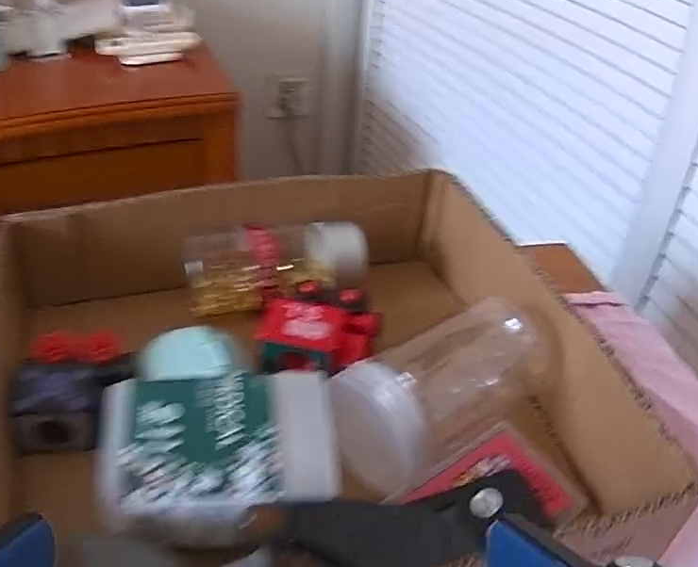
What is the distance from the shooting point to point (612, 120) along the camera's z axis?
0.73 meters

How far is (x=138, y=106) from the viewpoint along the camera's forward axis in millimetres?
821

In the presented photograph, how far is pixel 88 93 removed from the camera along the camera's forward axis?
0.83 metres

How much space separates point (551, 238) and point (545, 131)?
13.6 cm

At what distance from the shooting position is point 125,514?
22.4 cm

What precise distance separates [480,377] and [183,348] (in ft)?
0.44

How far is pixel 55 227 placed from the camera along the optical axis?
342 millimetres

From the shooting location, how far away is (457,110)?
103.7 centimetres

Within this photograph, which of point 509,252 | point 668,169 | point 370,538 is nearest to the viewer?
point 370,538

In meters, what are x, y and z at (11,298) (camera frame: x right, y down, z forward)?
(-0.166, 0.005, 0.321)

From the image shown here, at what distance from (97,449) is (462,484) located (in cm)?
15.7

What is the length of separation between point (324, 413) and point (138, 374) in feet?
0.30

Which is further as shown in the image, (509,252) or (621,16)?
(621,16)

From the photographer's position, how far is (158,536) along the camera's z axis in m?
0.23

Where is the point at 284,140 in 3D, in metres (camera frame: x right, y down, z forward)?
(-0.125, -0.287, 1.386)

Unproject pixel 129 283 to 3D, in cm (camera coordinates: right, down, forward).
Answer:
(-12.1, -0.1, 37.7)

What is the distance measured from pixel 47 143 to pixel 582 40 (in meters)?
0.65

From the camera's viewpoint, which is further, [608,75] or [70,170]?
[70,170]

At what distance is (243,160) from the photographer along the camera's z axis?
4.504 ft

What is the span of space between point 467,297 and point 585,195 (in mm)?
466

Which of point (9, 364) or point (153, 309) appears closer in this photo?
point (9, 364)

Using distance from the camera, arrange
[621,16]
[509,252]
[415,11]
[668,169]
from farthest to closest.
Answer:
1. [415,11]
2. [621,16]
3. [668,169]
4. [509,252]

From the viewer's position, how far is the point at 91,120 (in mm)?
800
